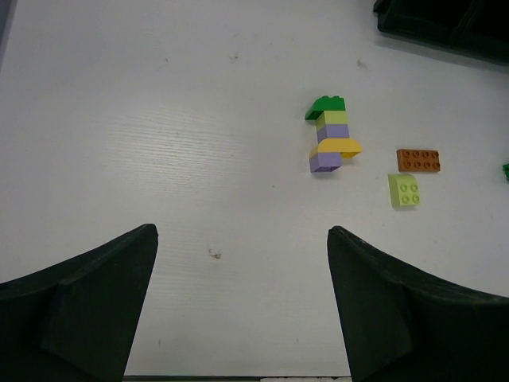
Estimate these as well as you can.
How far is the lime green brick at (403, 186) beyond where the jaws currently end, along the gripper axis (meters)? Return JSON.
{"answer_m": 0.198}
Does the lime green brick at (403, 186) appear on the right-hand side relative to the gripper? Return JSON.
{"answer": true}
